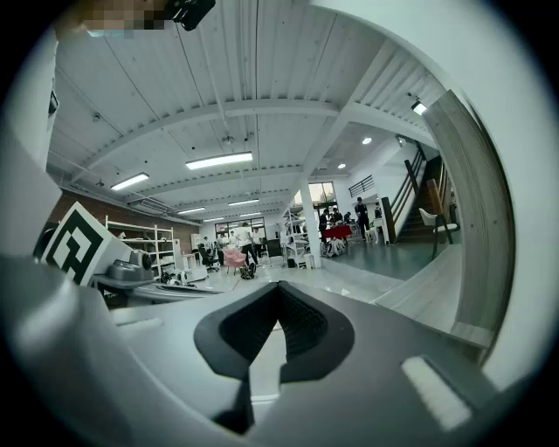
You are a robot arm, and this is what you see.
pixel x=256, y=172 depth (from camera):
3.24 m.
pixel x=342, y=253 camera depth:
3.18 m.
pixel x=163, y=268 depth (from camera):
3.59 m.
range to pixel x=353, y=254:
2.86 m.
